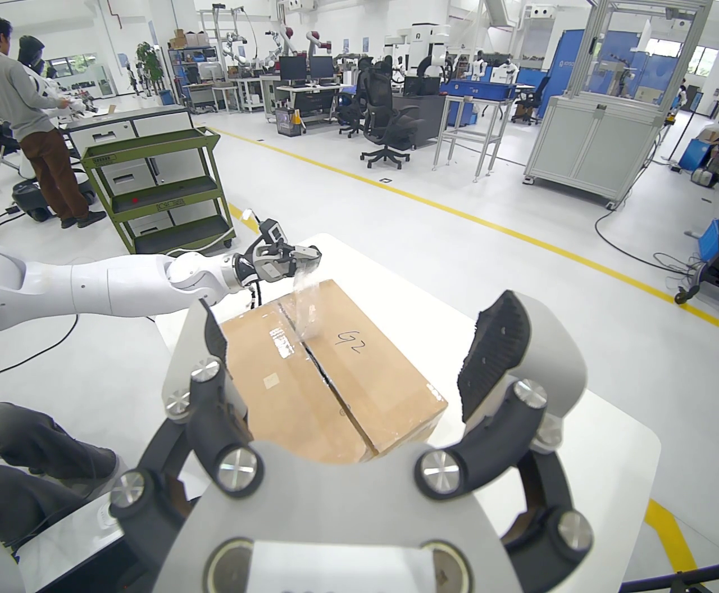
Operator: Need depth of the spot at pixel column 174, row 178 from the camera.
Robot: 67.4 inches
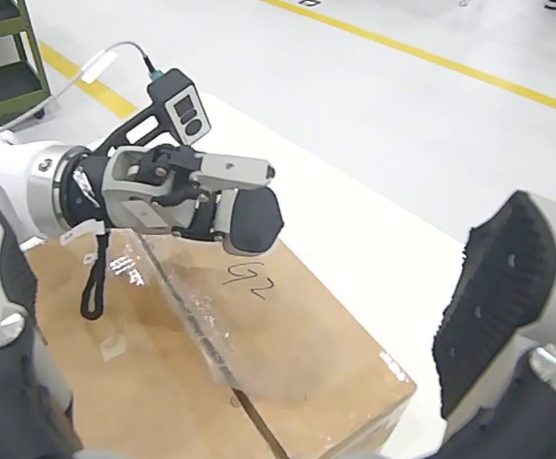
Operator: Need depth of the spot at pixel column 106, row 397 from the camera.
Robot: 14.3 inches
